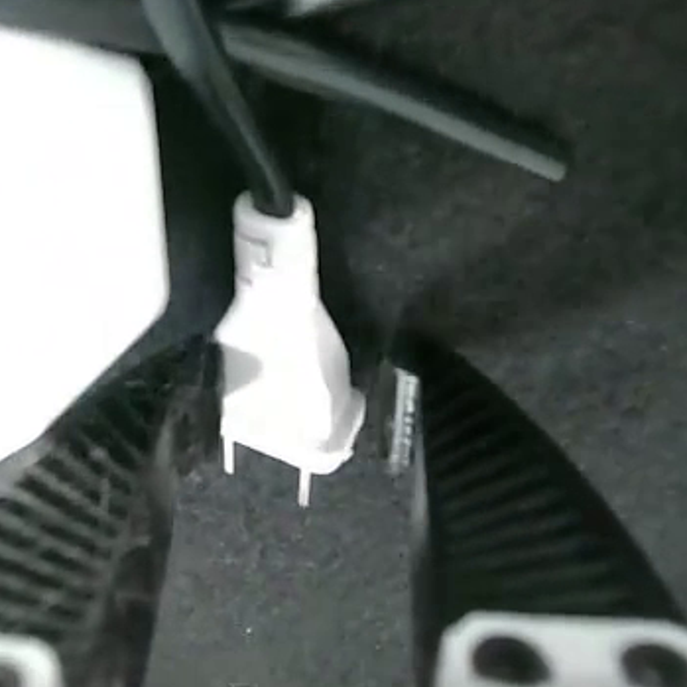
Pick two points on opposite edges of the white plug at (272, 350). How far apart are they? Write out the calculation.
Actual size ≈ 1.6 cm
Edge pixels: (224, 353), (346, 346)
Apparent size = √((346 − 224)² + (353 − 346)²) = 122 px
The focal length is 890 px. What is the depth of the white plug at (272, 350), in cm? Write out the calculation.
Distance from the camera = focal length × actual size ÷ apparent size = 890 × 1.6 ÷ 122 = 11.7 cm
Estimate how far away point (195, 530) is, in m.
0.161
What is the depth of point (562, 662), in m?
0.076
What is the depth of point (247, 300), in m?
0.110
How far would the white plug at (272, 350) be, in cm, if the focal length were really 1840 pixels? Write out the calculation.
Distance from the camera = focal length × actual size ÷ apparent size = 1840 × 1.6 ÷ 122 = 24.1 cm
